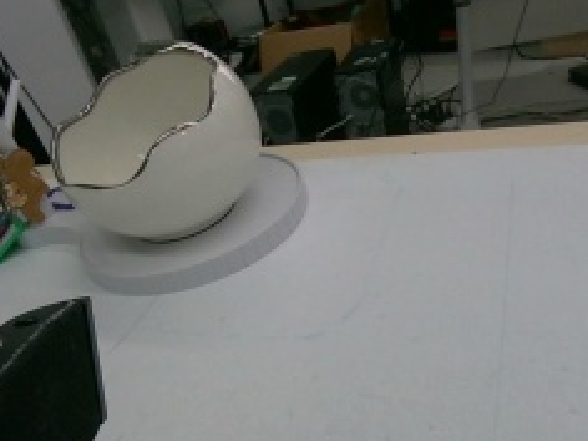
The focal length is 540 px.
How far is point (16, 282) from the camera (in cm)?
39.3
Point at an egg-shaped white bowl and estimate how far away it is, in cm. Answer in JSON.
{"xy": [158, 148], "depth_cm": 29.3}
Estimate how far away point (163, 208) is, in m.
0.315
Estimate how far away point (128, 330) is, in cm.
31.4
